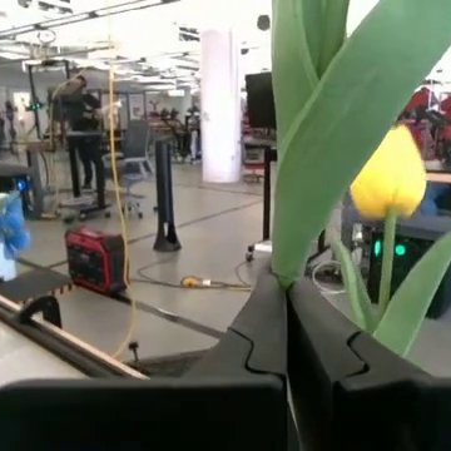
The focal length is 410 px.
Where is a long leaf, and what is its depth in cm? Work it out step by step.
Location: (404, 36)
Edge pixels: (312, 94), (380, 140)
Size in pixels = √((380 - 312)² + (140 - 94)²) = 82 px
True size ≈ 1.8 cm
Distance = focal length · true size / size in pixels = 410 · 1.8 / 82 = 9.0 cm
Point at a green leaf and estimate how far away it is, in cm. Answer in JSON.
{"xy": [404, 317], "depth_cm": 17.8}
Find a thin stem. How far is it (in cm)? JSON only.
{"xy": [392, 213], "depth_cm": 20.1}
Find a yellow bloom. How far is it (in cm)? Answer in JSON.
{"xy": [388, 186], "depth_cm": 19.6}
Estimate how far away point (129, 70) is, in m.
5.049
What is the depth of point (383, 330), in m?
0.179
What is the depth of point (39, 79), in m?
4.892
